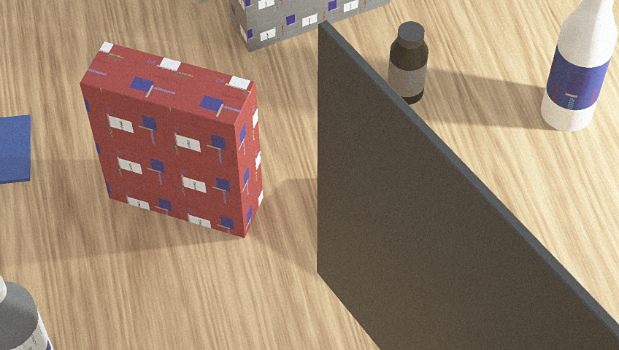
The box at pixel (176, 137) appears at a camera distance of 1.16 m.
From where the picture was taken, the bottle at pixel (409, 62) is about 1.32 m away.
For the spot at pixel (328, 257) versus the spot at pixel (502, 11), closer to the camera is the spot at pixel (328, 257).
